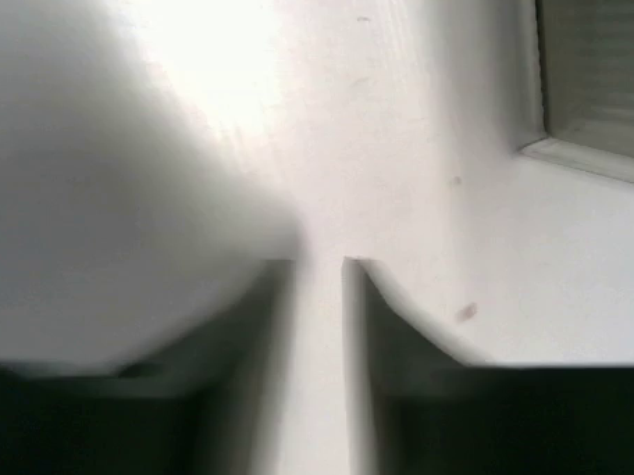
- Work out how far the spot at pixel column 517, row 15 is from the camera's viewpoint.
- 18.1 cm.
- how far away is the spot at pixel column 334, row 250 from the camera in this shot
- 18.5 cm.
- Estimate how far from the lens the spot at pixel column 200, row 270 is.
- 17.0 cm.
- Depth estimate for the spot at pixel column 517, row 103, please.
- 19.2 cm.
